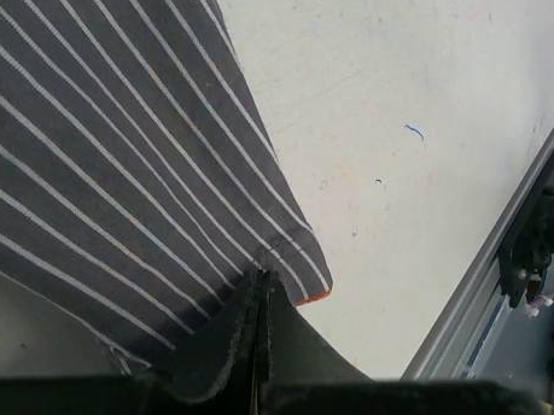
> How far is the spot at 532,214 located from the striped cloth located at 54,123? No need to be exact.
42 cm.
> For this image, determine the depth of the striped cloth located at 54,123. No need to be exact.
11 cm.
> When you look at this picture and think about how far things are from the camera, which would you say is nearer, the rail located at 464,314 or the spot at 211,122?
The spot at 211,122.
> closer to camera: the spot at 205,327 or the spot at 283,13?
The spot at 205,327.
